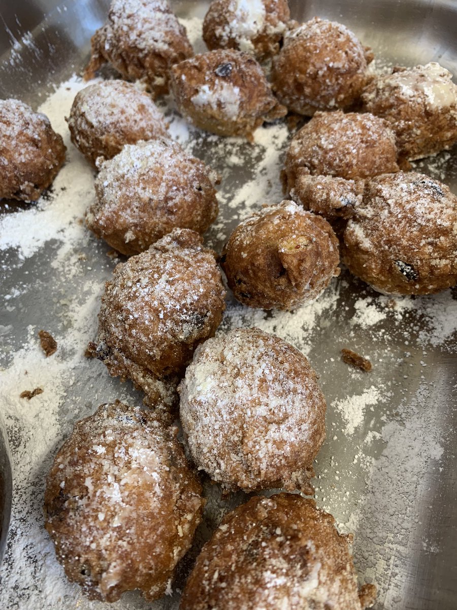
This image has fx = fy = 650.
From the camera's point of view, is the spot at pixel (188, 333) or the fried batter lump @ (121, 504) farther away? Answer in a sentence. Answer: The spot at pixel (188, 333) is farther.
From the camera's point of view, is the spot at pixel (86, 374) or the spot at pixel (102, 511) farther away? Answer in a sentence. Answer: The spot at pixel (86, 374) is farther.
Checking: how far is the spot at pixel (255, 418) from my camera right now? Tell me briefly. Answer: Approximately 24.7 cm.
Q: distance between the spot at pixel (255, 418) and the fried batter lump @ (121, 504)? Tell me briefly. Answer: About 5.8 cm.
